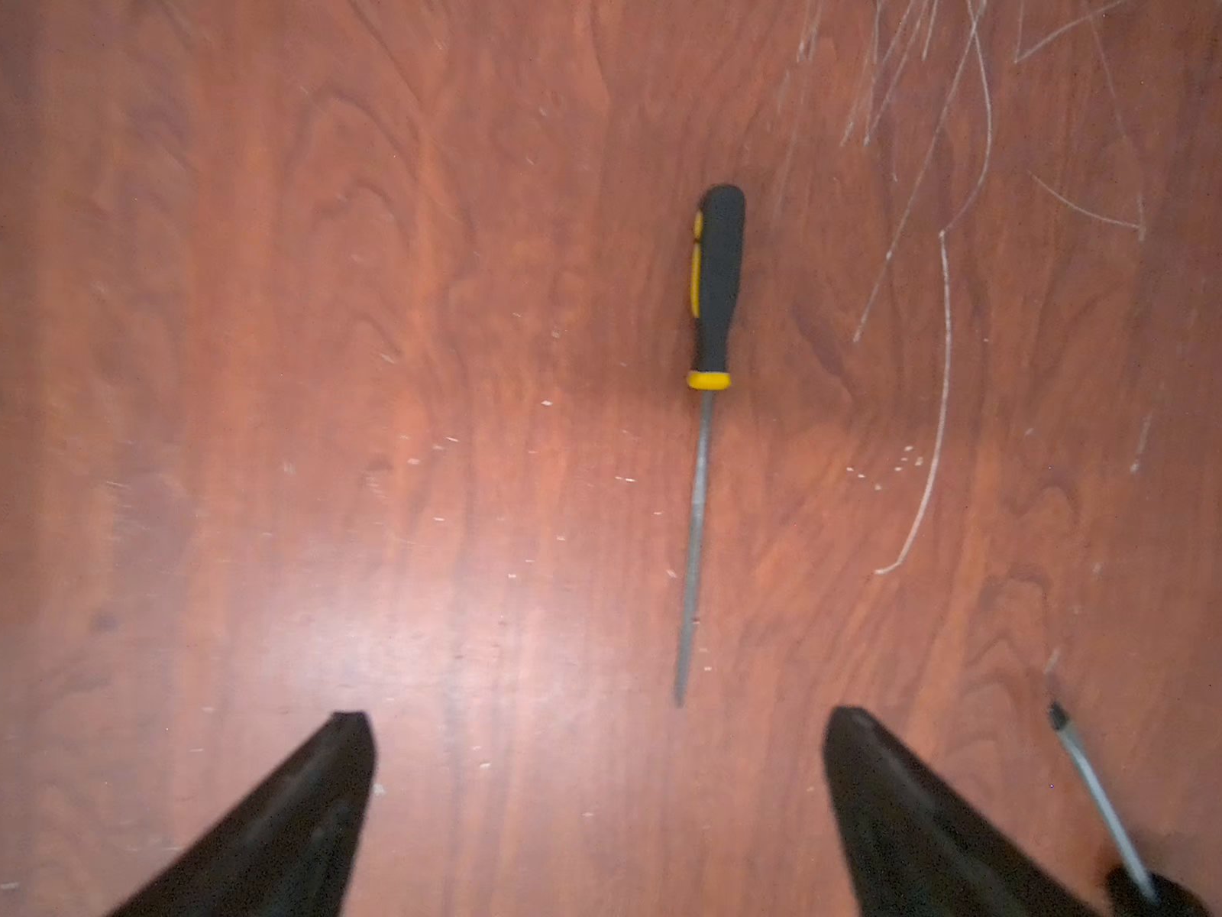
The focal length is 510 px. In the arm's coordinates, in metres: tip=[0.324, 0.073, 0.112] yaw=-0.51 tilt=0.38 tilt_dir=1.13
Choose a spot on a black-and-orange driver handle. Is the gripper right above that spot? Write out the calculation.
Black-and-orange driver handle: at (720, 212)
Spot straight below the gripper: (614, 574)
Error right in the image ≈ 0.032 m
Error up in the image ≈ 0.114 m
Image right, in the arm's axes = (cos(yaw), sin(yaw)) = (cos(-0.51), sin(-0.51)) = (0.873, -0.488)
Image up, in the arm's axes = (-sin(yaw), cos(yaw)) = (0.488, 0.873)
Move = error right × image right + error up × image up = 0.032 × (0.873, -0.488) + 0.114 × (0.488, 0.873) = (0.084, 0.084) m
Target = tip + move = (0.324, 0.073) + (0.084, 0.084) = (0.408, 0.157) m
Length of the move = √(0.084² + 0.084²) = 0.119 m
Lined up (within 0.02 m)? 0.119 ≥ 0.02, so no
